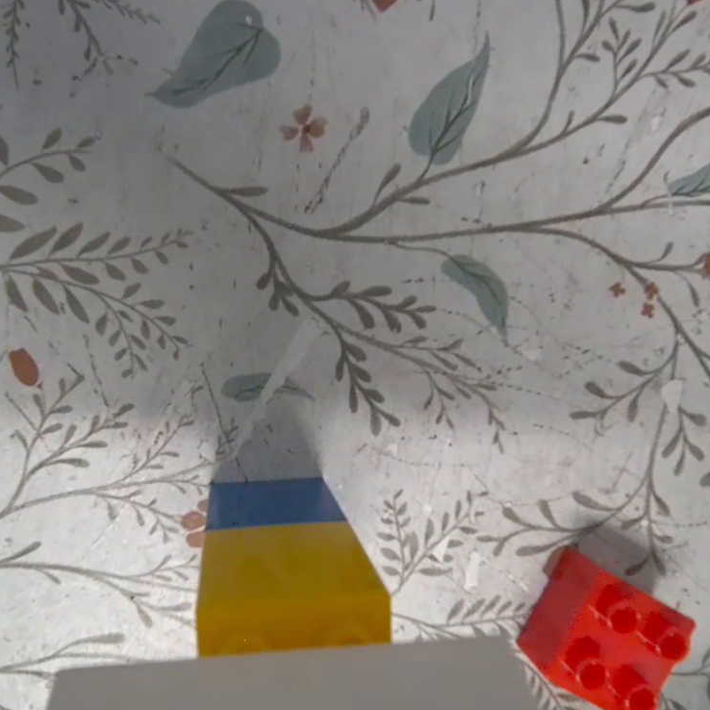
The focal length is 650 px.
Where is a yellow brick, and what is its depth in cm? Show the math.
Location: (292, 599)
Edges: (198, 594), (380, 581)
Span in pixels = sqrt((380 - 198)^2 + (594 - 581)^2) = 182 px
Real span ≈ 3.3 cm
Depth = focal length * real span / span in pixels = 650 * 3.3 / 182 = 11.8 cm
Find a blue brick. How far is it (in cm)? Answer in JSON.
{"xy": [272, 499], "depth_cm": 16.2}
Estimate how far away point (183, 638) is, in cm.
18.1
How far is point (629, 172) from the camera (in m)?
0.176
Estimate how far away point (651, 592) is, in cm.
19.3
